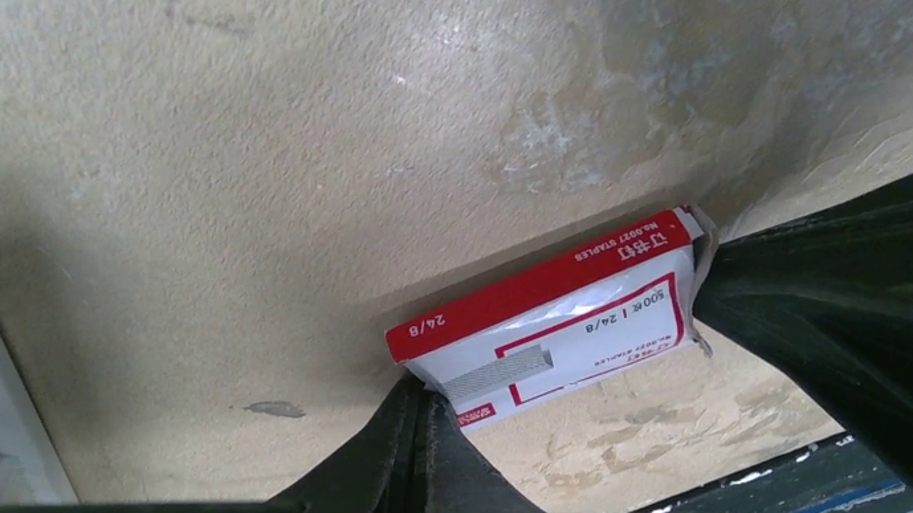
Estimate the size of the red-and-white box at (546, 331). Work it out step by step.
Real size ~ 6.7 cm
Endpoints: (426, 382), (708, 263)
Size in the image = sqrt((708 - 426)**2 + (382 - 263)**2) = 306 px
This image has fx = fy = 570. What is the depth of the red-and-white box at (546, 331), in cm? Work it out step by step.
Distance = focal length * real size / size in the image = 570 * 6.7 / 306 = 12.5 cm
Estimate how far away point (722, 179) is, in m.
0.128
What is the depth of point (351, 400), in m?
0.147
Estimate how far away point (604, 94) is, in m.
0.106
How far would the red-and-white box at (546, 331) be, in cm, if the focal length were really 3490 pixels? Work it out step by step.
Distance = focal length * real size / size in the image = 3490 * 6.7 / 306 = 76.4 cm
